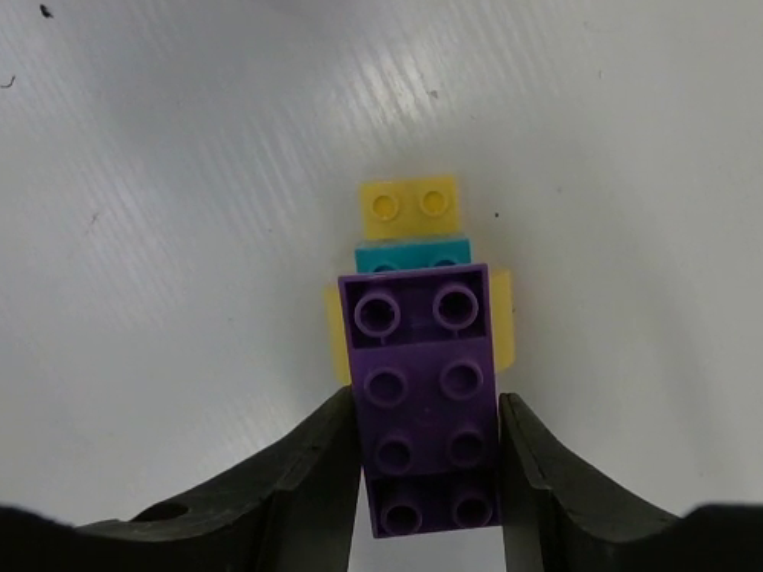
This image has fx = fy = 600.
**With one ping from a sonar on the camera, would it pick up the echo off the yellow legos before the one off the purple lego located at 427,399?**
No

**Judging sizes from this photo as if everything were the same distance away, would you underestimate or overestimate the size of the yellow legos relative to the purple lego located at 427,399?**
Underestimate

